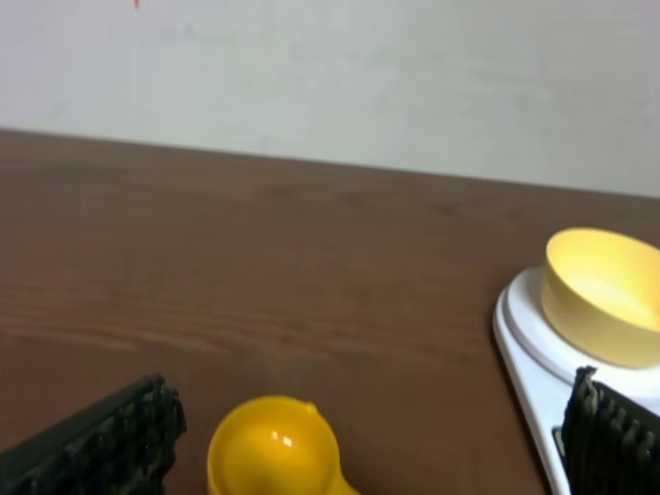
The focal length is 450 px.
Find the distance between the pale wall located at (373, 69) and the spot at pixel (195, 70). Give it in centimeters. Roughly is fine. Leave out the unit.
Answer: 21
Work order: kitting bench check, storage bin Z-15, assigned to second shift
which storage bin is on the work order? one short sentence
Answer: The storage bin is Z-15.
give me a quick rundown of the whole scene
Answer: A dark brown wood-look surface sits in front of a pale wall. A glossy deep-yellow rounded item is at the bottom edge, and a pale yellow cup or bowl rests on a white base at the right. Black ridged gripper fingers show in both lower corners.
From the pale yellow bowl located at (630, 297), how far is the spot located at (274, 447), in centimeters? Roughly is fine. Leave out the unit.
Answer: 29
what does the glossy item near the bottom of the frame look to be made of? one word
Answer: Plastic
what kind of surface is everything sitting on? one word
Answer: Table
